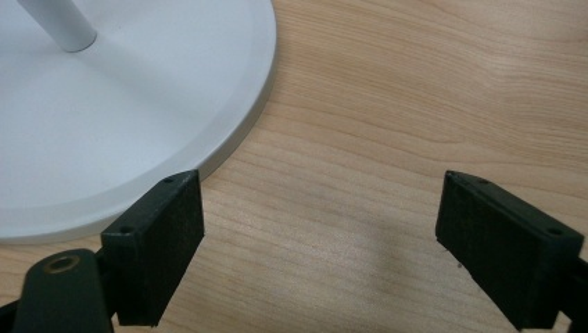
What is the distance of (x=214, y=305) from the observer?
10.8cm

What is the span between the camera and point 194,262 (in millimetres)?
115

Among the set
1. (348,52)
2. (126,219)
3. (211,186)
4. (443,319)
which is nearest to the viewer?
(126,219)

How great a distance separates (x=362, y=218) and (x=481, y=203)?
0.052 metres

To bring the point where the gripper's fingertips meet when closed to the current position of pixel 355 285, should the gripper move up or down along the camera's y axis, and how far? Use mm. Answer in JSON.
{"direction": "down", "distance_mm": 37}

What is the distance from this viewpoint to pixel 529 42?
162 mm

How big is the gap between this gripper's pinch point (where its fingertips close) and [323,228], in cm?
2.0

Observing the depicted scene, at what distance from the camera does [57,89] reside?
14.3cm

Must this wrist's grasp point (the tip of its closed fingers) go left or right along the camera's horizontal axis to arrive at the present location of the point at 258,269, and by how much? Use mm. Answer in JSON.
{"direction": "left", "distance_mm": 22}

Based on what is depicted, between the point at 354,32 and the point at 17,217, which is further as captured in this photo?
the point at 354,32

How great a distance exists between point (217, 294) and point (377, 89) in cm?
11.7

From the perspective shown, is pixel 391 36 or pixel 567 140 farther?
pixel 391 36

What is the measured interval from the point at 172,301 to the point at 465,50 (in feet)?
0.598

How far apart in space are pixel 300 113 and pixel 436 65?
0.250 ft

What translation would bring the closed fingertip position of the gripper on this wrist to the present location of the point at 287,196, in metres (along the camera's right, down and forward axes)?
(-0.011, 0.006, 0.014)

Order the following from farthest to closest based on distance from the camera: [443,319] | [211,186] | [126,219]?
[211,186] > [443,319] > [126,219]

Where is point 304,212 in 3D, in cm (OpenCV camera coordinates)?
(0.4, 1.9, 12.3)

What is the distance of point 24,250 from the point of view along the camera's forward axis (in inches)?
4.60

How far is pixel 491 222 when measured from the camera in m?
0.072

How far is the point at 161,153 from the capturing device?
5.01 inches

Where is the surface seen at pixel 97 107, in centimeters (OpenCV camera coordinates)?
(-9.0, -2.7, 13.8)

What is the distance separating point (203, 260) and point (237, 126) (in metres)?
0.056

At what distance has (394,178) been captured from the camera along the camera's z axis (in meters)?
0.129

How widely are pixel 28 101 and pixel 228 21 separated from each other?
4.05 inches

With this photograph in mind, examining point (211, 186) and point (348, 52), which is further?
point (348, 52)

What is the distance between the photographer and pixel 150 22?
160 mm

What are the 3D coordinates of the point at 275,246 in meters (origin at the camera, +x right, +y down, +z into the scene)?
(-0.007, 0.031, 0.117)
